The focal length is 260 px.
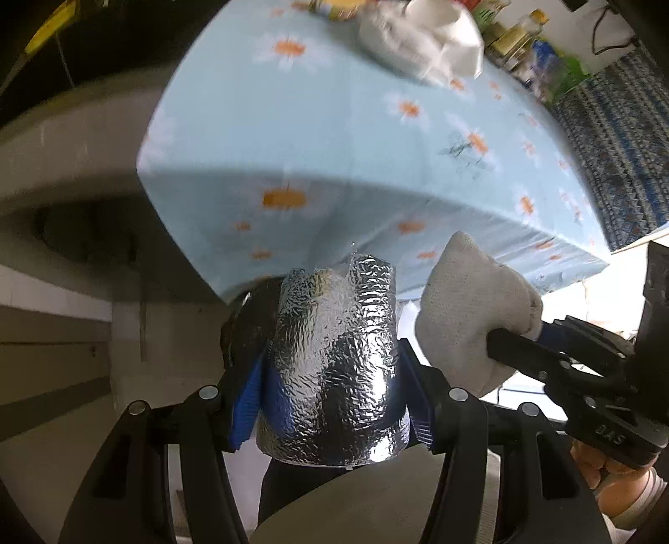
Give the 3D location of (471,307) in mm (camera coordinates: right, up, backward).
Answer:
(70, -14, -120)

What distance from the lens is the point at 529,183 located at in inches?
8.06

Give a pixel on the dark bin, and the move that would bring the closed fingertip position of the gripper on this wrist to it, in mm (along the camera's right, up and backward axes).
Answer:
[247,317], offset (-150, -30, -287)

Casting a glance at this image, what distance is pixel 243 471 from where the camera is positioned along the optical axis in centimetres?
75.8

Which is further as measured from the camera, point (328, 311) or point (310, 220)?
point (310, 220)

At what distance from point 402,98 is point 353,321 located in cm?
17.1

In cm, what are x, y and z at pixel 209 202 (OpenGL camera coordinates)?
(-7.2, 4.4, -13.1)

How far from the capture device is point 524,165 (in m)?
0.211

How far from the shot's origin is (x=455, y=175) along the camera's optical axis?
155 millimetres

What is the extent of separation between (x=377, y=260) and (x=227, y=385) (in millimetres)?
73

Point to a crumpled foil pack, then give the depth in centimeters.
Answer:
[334,359], 8.6 centimeters

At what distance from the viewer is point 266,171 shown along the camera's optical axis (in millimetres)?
113

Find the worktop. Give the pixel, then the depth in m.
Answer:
(334, 138), 0.126 m

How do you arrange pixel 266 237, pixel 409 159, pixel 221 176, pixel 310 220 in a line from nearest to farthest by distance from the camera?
pixel 221 176
pixel 409 159
pixel 310 220
pixel 266 237

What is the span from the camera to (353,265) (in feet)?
0.319

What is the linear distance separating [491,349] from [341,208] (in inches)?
4.77

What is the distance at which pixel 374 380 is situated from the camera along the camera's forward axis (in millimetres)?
87

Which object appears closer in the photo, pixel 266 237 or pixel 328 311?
pixel 328 311

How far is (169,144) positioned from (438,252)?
267 mm

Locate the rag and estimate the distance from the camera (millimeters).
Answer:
(472,309), 119 millimeters

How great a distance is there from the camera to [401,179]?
13.6 cm
